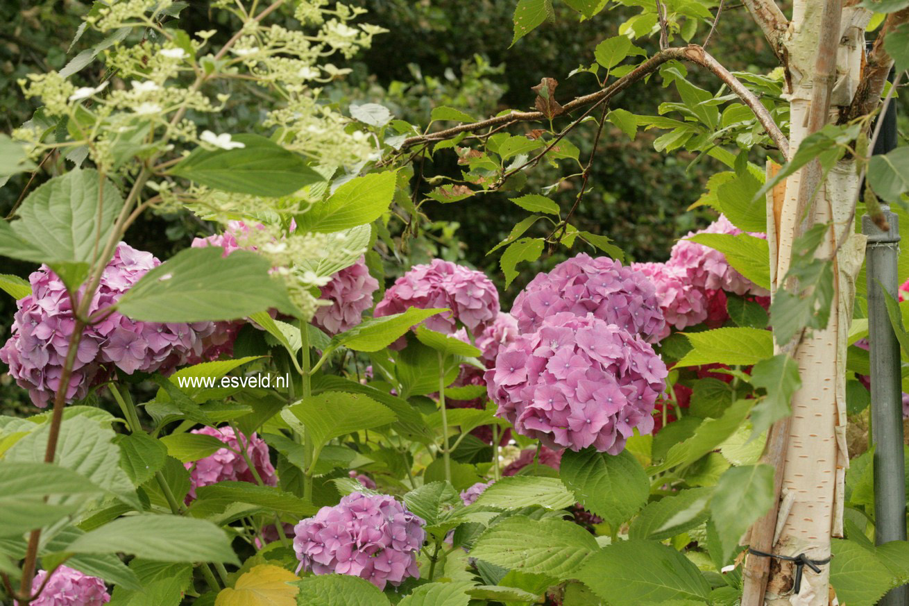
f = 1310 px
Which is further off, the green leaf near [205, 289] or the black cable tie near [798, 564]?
black cable tie

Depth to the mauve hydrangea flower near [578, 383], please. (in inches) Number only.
50.9

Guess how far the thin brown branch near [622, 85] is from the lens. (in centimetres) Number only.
137.0

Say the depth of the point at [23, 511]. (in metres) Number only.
0.847

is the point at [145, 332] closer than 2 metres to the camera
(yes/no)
yes

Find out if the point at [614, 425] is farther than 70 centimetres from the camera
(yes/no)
yes

